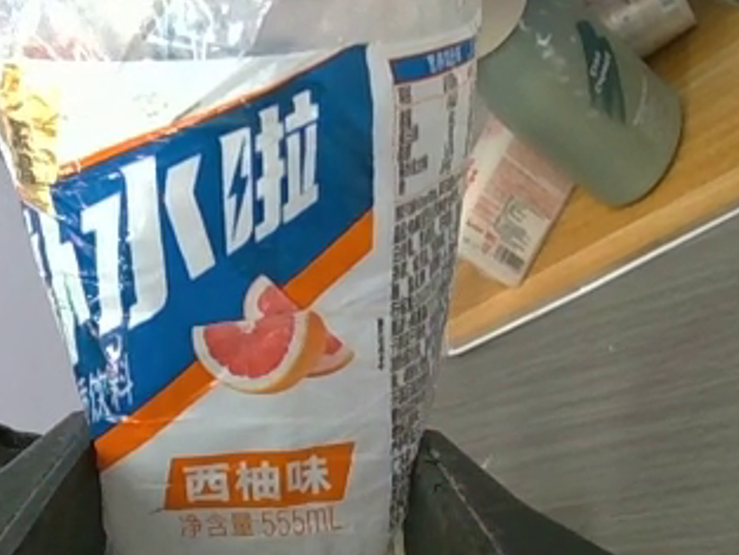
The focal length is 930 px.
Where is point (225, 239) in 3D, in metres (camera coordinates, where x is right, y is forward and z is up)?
(-0.017, 0.106, 0.004)

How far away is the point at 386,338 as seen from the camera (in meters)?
0.118

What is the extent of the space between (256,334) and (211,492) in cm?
2.6

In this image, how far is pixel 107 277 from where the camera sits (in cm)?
10.9

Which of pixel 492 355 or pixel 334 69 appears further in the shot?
pixel 492 355

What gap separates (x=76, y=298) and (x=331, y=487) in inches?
1.67

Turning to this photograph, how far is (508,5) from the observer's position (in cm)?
50.0

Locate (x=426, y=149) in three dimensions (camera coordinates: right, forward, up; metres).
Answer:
(0.006, 0.112, 0.015)

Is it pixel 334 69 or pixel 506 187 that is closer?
pixel 334 69

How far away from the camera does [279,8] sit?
0.324ft

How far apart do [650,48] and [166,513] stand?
0.550 m

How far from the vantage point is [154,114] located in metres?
0.100

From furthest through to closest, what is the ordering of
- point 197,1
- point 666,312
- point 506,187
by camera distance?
point 506,187 > point 666,312 > point 197,1

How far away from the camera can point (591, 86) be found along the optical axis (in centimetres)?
52.4

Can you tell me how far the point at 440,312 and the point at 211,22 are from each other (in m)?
0.050

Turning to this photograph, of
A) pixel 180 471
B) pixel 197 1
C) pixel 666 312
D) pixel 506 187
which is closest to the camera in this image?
pixel 197 1

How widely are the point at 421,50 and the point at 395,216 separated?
0.019m

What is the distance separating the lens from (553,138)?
54.0 cm

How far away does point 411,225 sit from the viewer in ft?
0.375

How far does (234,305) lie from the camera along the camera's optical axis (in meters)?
0.110

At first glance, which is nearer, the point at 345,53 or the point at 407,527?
the point at 345,53

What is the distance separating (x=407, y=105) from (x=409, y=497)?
2.17 inches

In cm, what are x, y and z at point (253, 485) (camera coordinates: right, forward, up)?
(-1.6, 12.3, -2.8)
